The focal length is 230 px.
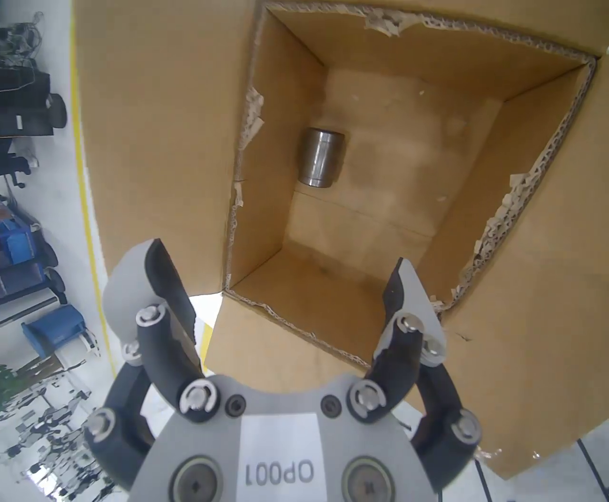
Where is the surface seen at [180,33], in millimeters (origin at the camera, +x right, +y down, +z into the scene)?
(-76, -150, 148)

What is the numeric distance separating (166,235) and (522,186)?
0.283 m

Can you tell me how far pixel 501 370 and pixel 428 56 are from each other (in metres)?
0.263

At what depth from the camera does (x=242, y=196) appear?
25.3 cm

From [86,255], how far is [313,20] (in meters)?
2.944

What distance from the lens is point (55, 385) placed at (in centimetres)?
288.9

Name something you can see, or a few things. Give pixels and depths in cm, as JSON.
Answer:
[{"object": "small metal cylinder", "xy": [321, 158], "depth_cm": 29.2}, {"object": "box", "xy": [157, 119], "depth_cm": 16.7}]

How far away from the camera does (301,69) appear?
0.244 m

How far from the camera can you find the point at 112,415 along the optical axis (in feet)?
0.202

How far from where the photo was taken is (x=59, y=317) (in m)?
2.736

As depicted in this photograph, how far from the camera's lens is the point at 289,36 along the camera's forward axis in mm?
202

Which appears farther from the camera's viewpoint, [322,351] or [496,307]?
[322,351]

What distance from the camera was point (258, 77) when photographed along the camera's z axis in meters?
0.193

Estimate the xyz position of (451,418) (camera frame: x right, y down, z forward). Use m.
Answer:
(0.050, 0.053, 0.065)

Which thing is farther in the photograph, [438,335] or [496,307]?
[496,307]

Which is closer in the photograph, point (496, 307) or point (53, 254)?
point (496, 307)

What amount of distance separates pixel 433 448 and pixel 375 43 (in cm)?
26.4

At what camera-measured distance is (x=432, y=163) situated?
282mm
